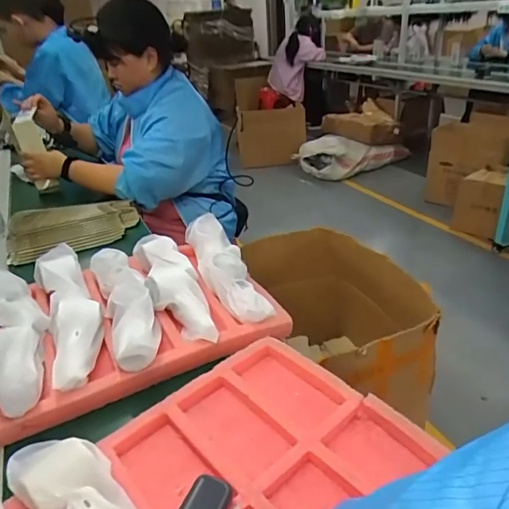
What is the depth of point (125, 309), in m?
0.651
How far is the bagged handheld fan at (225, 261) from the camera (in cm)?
76.2
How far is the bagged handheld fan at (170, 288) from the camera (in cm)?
71.3
